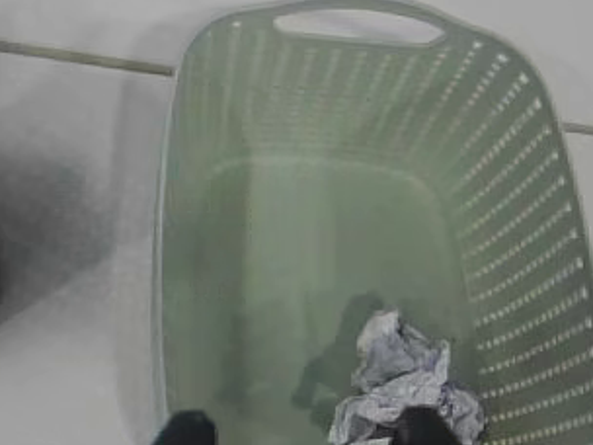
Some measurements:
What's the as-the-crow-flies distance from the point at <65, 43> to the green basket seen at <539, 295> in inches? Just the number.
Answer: 9.5
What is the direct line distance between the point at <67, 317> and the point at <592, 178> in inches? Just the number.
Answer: 10.3
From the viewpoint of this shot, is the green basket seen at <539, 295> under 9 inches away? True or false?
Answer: false
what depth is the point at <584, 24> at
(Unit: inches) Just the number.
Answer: 20.1
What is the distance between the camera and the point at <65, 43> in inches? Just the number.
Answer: 17.6
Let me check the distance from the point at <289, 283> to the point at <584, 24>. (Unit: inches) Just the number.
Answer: 8.9
